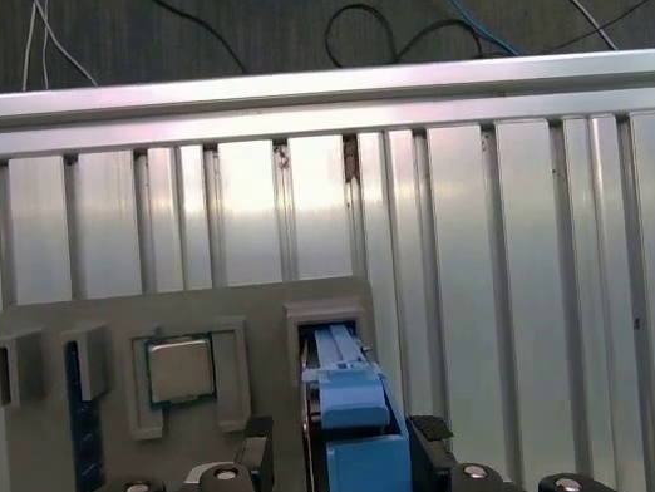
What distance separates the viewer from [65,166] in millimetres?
281

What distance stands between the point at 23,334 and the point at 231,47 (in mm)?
1004

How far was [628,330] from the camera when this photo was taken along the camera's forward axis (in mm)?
292

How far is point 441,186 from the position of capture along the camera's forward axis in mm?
288

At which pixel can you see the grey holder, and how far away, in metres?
[38, 316], 0.265 metres

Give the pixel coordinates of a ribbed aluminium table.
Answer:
(501, 291)

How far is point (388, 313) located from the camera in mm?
284

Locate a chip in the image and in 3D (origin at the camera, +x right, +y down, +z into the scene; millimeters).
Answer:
[181,372], at (-77, 66, 259)

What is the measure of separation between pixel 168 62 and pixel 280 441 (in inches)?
41.29

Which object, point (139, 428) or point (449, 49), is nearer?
point (139, 428)

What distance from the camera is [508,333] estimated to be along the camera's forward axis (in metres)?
0.289

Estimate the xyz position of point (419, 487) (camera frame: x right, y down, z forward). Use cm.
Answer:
(2.3, 6.2, 12.7)

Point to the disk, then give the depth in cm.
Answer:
(353, 442), 12.3 cm

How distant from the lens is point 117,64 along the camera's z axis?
43.64 inches

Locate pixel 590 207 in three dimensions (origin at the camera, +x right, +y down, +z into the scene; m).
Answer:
(0.152, -0.022, 0.292)

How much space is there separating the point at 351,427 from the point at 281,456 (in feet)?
0.533

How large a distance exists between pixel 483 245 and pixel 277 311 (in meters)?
0.123

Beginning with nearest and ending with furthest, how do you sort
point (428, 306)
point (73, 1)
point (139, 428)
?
point (139, 428) < point (428, 306) < point (73, 1)

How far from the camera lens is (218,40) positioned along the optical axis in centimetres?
112.0

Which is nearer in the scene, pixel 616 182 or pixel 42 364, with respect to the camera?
pixel 42 364

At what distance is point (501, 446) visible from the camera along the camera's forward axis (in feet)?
0.937
